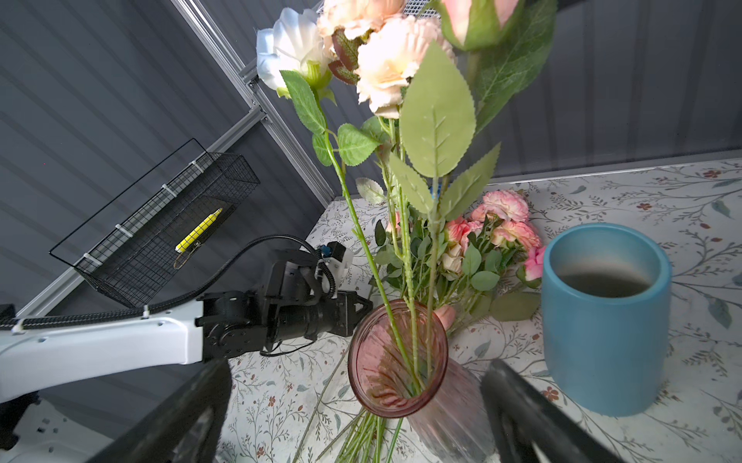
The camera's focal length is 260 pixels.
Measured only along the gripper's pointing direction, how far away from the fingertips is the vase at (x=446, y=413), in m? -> 0.093 m.
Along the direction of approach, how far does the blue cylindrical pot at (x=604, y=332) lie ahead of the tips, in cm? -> 8.3 cm.
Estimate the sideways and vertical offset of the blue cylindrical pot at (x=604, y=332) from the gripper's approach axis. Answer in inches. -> Right 7.3 in, then down 2.7 in.
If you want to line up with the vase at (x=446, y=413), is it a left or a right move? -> Right.
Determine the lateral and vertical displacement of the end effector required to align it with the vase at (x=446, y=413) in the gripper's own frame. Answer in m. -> Right 0.086 m, then down 0.184 m.
